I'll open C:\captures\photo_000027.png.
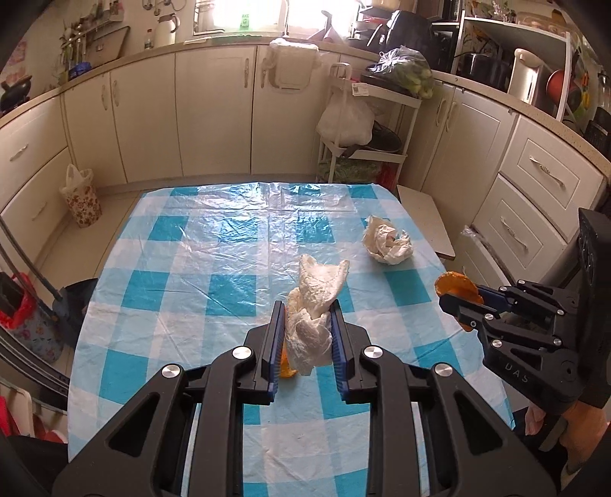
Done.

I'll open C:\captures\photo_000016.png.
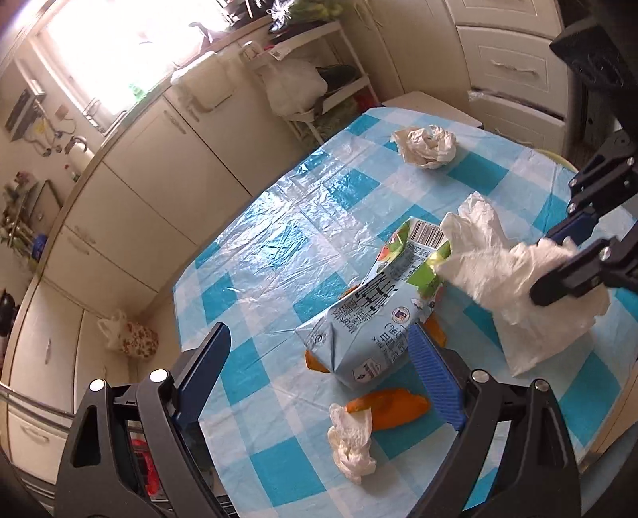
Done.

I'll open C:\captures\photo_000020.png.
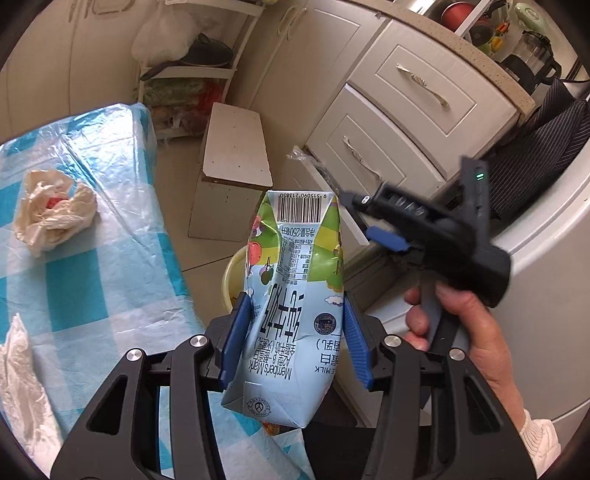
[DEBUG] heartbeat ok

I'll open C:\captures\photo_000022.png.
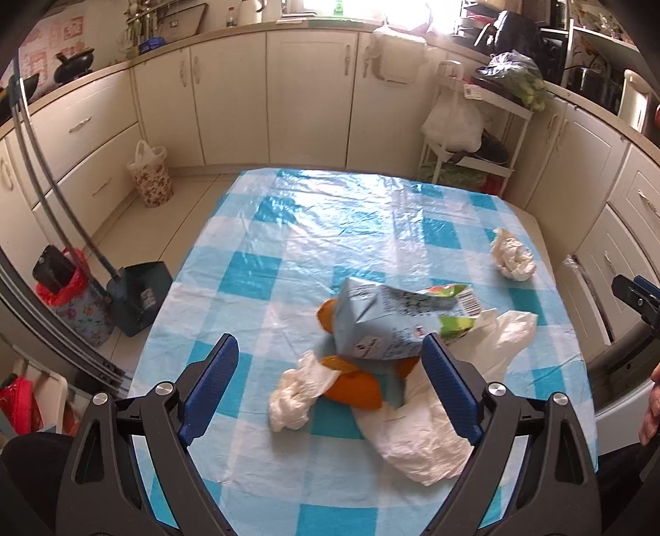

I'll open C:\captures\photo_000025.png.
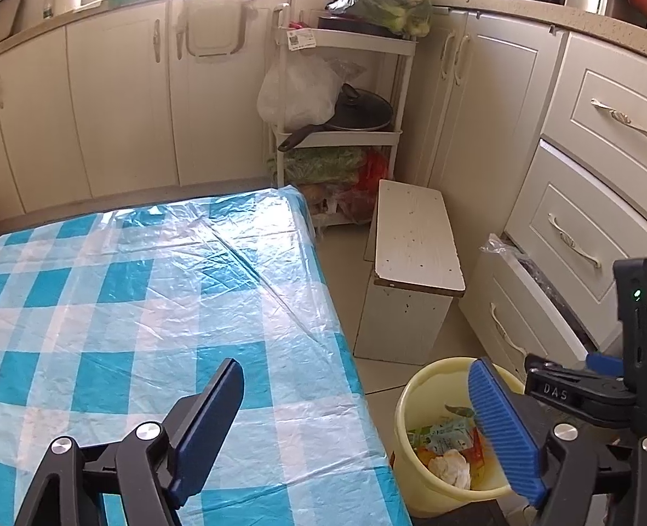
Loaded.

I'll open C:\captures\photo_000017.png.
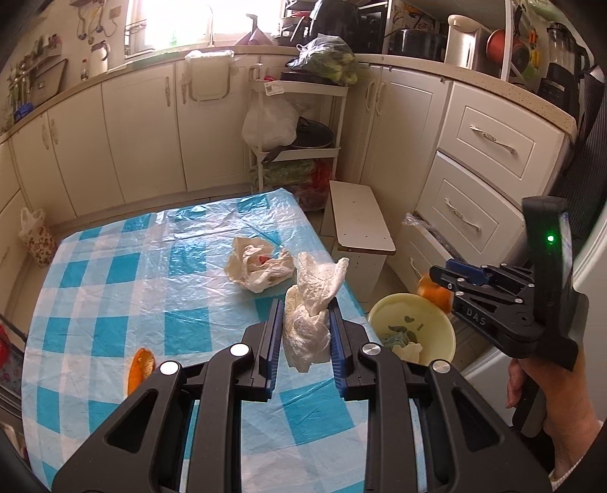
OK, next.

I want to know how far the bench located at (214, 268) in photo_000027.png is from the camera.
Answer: around 27.5cm
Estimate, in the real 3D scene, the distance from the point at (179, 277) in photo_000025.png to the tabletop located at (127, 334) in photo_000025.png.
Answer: around 7.7cm
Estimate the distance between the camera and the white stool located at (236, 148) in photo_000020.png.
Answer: around 53.4cm
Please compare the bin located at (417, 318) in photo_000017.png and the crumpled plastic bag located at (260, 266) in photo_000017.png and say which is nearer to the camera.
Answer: the crumpled plastic bag
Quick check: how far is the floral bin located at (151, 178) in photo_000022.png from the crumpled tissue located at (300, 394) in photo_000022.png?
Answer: around 122.5cm
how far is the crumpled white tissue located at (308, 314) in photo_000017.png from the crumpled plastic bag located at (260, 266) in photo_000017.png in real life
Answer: around 16.8cm
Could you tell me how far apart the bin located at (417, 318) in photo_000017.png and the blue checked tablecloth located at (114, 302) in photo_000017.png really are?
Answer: around 62.9cm
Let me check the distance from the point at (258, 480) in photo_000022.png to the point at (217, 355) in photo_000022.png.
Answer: around 11.9cm
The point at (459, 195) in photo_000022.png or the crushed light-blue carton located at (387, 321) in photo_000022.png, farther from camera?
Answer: the point at (459, 195) in photo_000022.png
